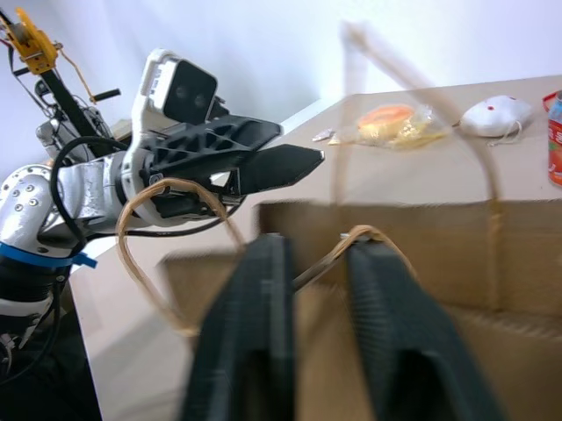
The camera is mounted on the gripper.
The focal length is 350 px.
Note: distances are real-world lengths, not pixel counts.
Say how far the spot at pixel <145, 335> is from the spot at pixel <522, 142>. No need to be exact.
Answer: 50cm
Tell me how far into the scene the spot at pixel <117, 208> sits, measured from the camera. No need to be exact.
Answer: 25cm
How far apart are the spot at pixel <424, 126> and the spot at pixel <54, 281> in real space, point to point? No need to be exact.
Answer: 50cm
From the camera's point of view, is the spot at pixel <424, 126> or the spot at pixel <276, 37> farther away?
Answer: the spot at pixel <276, 37>
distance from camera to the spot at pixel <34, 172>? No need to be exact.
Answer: 25cm
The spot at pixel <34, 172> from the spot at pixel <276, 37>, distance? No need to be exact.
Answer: 87cm
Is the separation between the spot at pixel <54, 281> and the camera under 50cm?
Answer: yes
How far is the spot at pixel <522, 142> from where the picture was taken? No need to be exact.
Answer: 42cm
